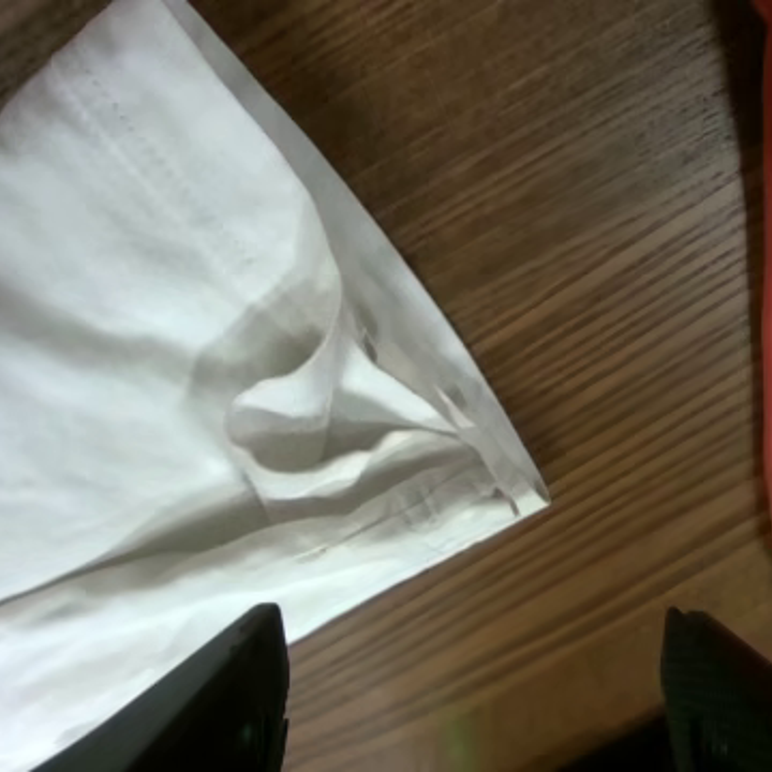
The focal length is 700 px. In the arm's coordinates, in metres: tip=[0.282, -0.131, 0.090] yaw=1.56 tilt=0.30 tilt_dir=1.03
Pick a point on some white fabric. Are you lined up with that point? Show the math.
White fabric: at (161, 427)
Going straight down, the gripper lands at: (391, 315)
Offset right in the picture ≈ -0.062 m
Offset up in the picture ≈ -0.027 m
Picture right, in the arm's axes = (cos(yaw), sin(yaw)) = (cos(1.56), sin(1.56)) = (0.011, 1.000)
Picture up, in the arm's axes = (-sin(yaw), cos(yaw)) = (-1.000, 0.011)
Move = offset right × picture right + offset up × picture up = -0.062 × (0.011, 1.000) + (-0.027) × (-1.000, 0.011) = (0.026, -0.062) m
Target = tip + move = (0.282, -0.131) + (0.026, -0.062) = (0.308, -0.193) m
Distance to move = √(0.026² + (-0.062)²) = 0.067 m
Lined up (within 0.02 m)? 0.067 ≥ 0.02, so no
